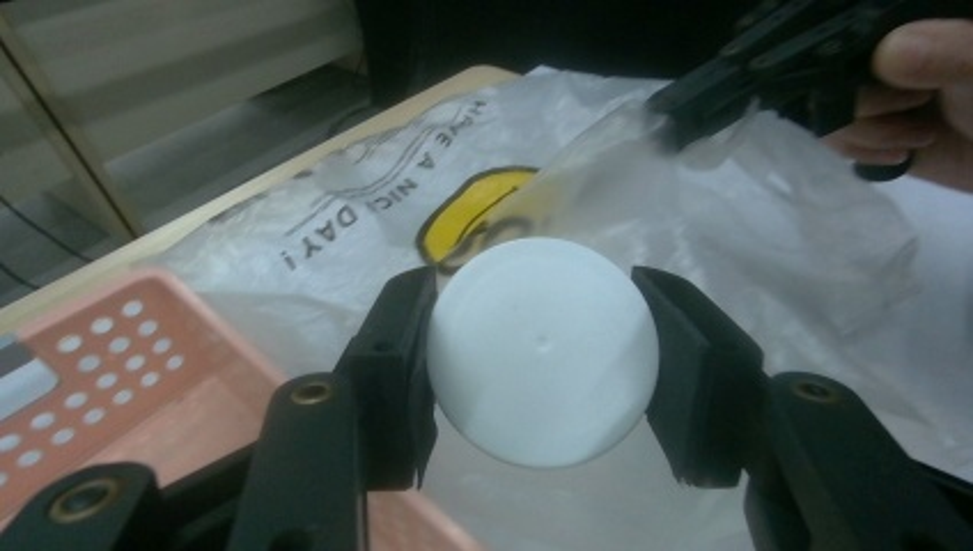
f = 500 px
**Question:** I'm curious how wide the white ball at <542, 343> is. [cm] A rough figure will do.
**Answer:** 4

